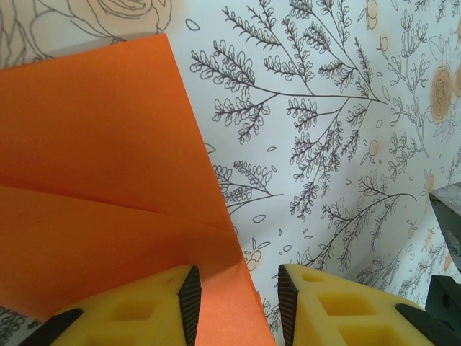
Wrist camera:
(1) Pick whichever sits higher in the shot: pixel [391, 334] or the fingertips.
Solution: the fingertips
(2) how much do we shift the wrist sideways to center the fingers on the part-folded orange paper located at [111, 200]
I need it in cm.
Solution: left: 3.4 centimeters
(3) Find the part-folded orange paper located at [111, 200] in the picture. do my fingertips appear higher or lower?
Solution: lower
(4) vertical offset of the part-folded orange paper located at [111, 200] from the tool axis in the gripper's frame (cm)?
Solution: up: 3.3 centimeters
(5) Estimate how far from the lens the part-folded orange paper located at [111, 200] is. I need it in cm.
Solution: 7.5 centimeters
